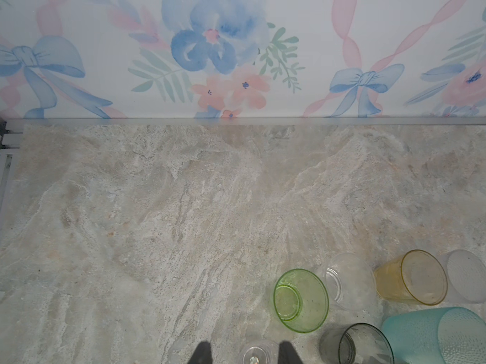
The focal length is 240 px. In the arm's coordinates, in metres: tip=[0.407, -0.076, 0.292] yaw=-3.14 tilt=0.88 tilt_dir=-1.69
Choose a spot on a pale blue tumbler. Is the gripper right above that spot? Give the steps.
Pale blue tumbler: pixel (443, 340)
Spot straight below the gripper: (221, 330)
Error right in the picture ≈ 0.256 m
Error up in the picture ≈ -0.008 m
Picture right, in the arm's axes = (cos(yaw), sin(yaw)) = (cos(-3.14), sin(-3.14)) = (-1.000, -0.002)
Picture up, in the arm's axes = (-sin(yaw), cos(yaw)) = (0.002, -1.000)
Move = error right * picture right + error up * picture up = 0.256 * (-1.000, -0.002) + (-0.008) * (0.002, -1.000) = (-0.256, 0.007) m
New position = tip + move = (0.407, -0.076) + (-0.256, 0.007) = (0.151, -0.069) m
Distance to move = sqrt((-0.256)^2 + 0.007^2) = 0.256 m
Lined up (within 0.02 m)? 0.256 >= 0.02, so no
